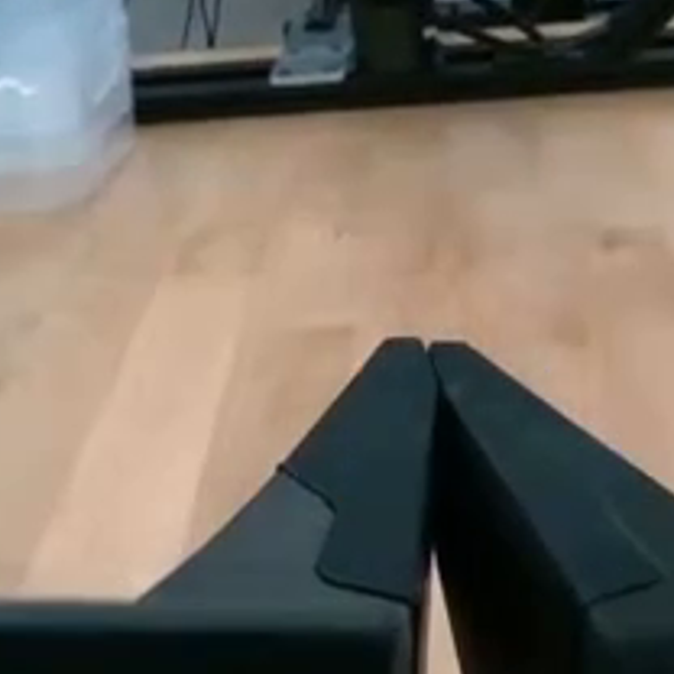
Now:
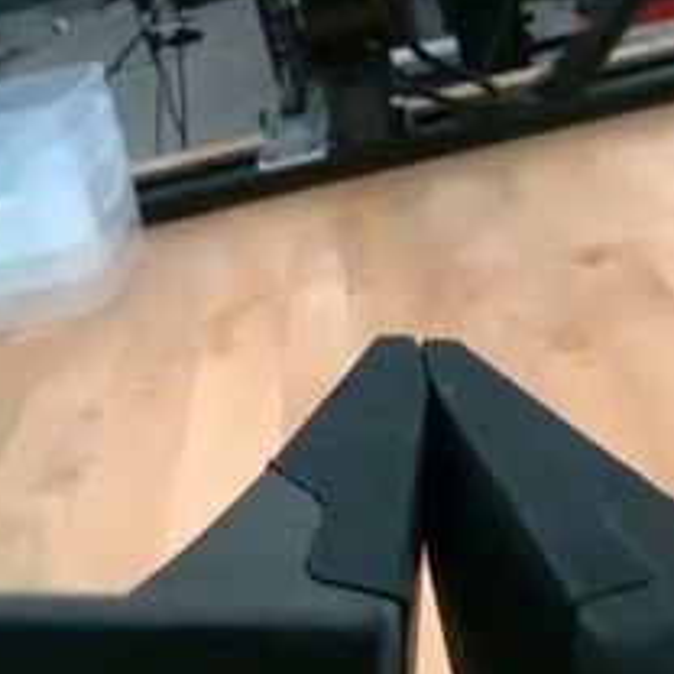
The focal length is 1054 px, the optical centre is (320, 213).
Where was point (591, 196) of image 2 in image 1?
[621, 171]
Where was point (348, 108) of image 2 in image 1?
[375, 32]
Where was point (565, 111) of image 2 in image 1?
[611, 74]
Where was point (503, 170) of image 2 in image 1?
[532, 127]
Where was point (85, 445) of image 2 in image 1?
[15, 354]
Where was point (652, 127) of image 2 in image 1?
out of view
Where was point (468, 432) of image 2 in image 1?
on the gripper
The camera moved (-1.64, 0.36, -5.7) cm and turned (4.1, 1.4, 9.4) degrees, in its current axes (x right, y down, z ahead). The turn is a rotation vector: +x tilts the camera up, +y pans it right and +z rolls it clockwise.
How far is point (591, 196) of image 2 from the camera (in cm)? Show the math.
Same point in image 1: (621, 171)
Lens distortion: small
With the camera's turn undone = (621, 171) rotated by (-4.1, -1.4, -9.4) degrees = (588, 200)
Disparity in y = 200 - 196 = 4 px, too small to triangulate
Depth by eye ≈ 61.6 cm
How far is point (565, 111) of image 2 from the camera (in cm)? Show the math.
Same point in image 1: (611, 74)
Lens distortion: small
With the camera's turn undone = (611, 74) rotated by (-4.1, -1.4, -9.4) degrees = (561, 108)
Disparity in x = 561 - 565 = -4 px, too small to triangulate
Depth by eye ≈ 74.3 cm
